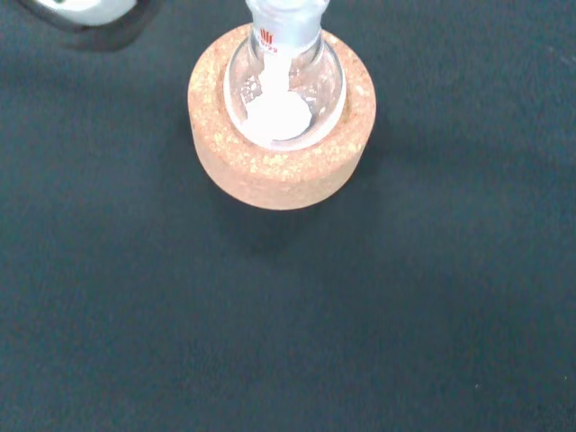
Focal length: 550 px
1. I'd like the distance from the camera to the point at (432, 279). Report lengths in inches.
9 inches.
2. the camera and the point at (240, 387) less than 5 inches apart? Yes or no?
No.
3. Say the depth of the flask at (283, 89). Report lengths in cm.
21 centimeters.
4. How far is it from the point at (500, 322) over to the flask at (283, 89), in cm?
13 centimeters.
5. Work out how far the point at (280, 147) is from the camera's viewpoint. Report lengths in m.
0.21 meters.
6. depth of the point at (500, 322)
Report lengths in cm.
23 centimeters.
